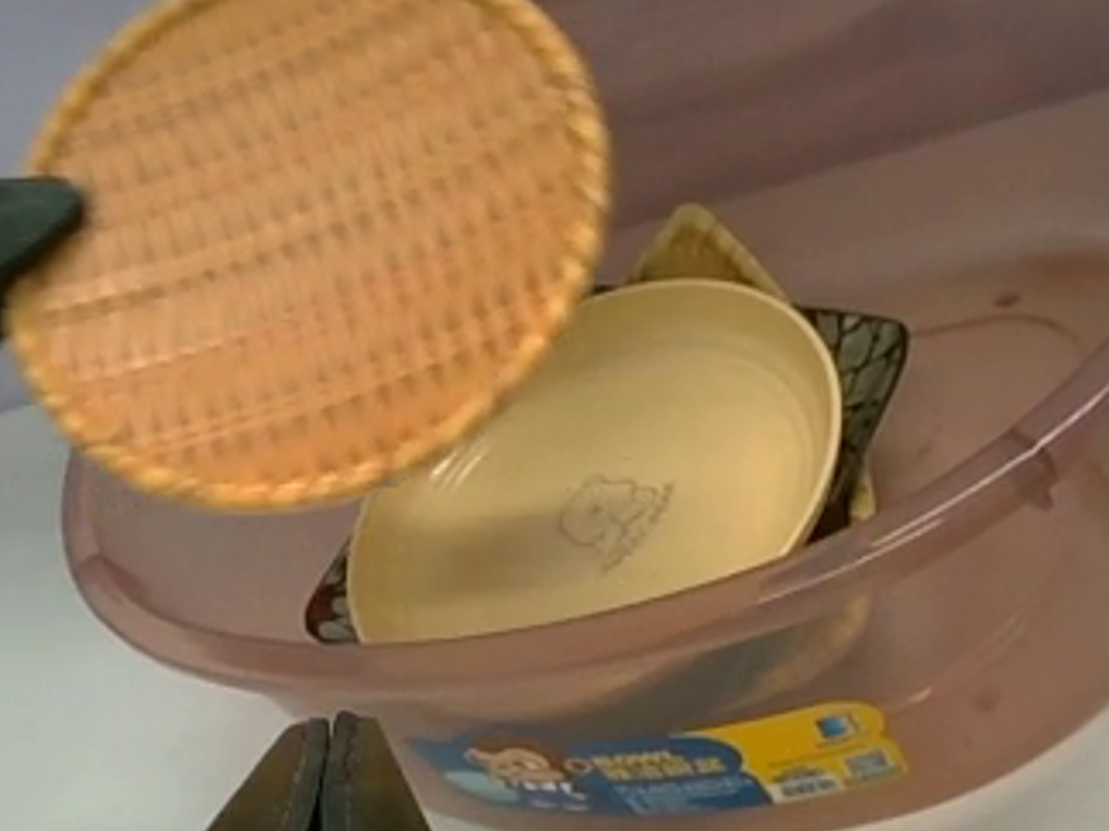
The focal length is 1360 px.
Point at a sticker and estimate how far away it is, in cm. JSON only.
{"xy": [822, 750], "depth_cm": 37.6}
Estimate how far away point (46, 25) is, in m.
0.69
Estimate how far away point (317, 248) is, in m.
0.38
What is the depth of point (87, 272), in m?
0.39
